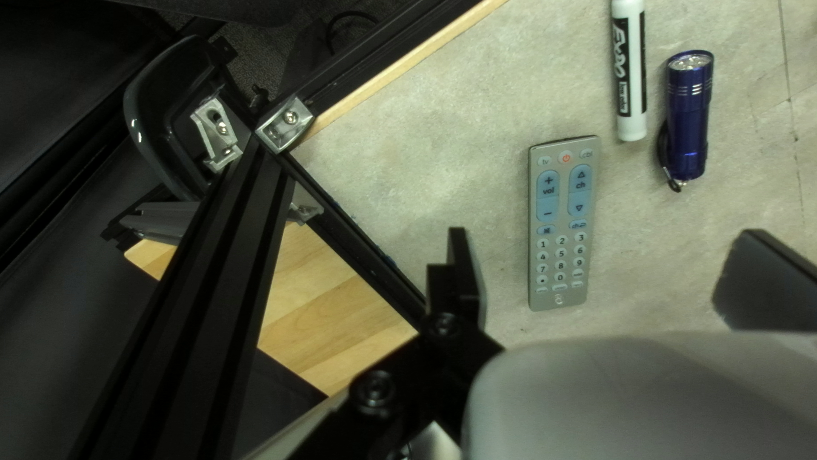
1. Is the breadth of the grey remote smaller than 0.02 m? True or false?
false
2. What's the distance to the marker from the camera position (m)?
0.277 m
3. Length of the blue flashlight (longest side) (m)?
0.098 m
